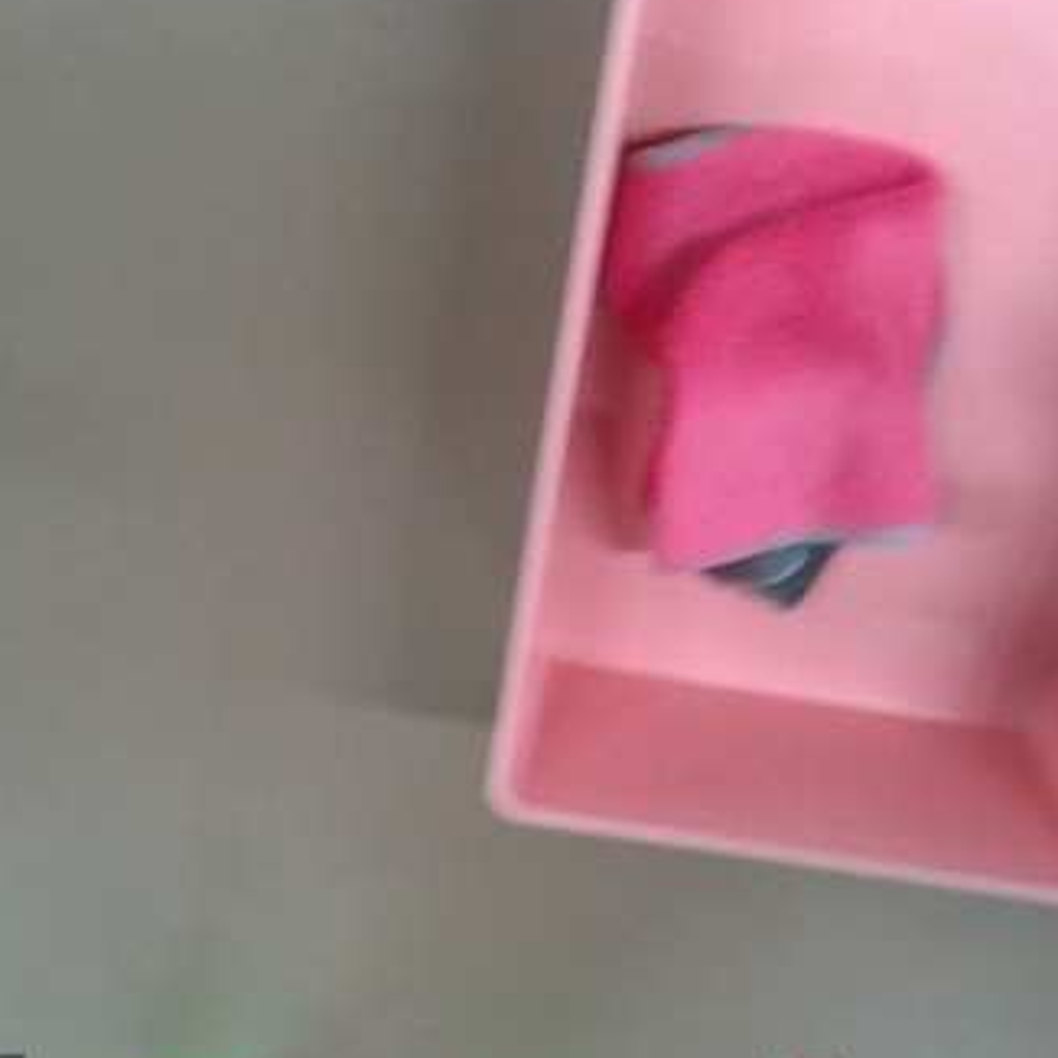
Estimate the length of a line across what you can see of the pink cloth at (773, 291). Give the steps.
Physical size ≈ 13.9 cm
Endpoints: (768, 132), (781, 542)
Size in pixels = √((781 − 768)² + (542 − 132)²) = 410 px
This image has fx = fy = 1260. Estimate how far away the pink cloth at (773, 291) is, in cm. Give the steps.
Depth = focal length × physical size ÷ size in pixels = 1260 × 13.9 ÷ 410 = 42.7 cm
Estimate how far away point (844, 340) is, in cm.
41.1
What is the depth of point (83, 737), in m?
0.573
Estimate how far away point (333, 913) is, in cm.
61.3
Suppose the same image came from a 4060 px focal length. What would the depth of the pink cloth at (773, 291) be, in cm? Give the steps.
Depth = focal length × physical size ÷ size in pixels = 4060 × 13.9 ÷ 410 = 137.6 cm
